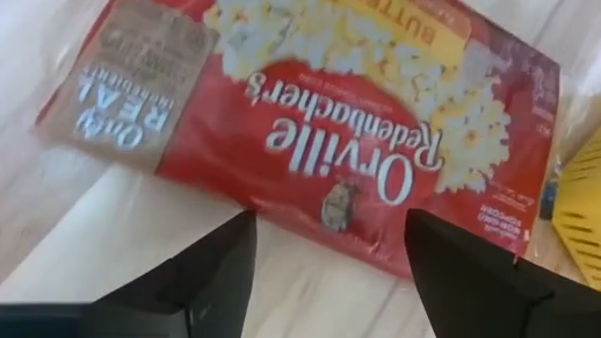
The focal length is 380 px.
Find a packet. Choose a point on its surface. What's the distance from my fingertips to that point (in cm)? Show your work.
Where the fingertips would meet: pixel (336, 226), depth ≈ 11.0 cm
Packet: pixel (290, 80), depth ≈ 10.6 cm
Ahead = object depth - fingertip depth = 10.6 - 11.0 = -0.4 cm
Right of the fingertips ≈ -1.3 cm
Down from the fingertips ≈ -4.1 cm
Straight-line distance = √(ahead² + right² + down²) = √((-0.4)² + (-1.3)² + (-4.1)²) = 4.3 cm
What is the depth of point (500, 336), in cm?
6.5
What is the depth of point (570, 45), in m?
0.188
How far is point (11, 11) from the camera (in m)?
0.102
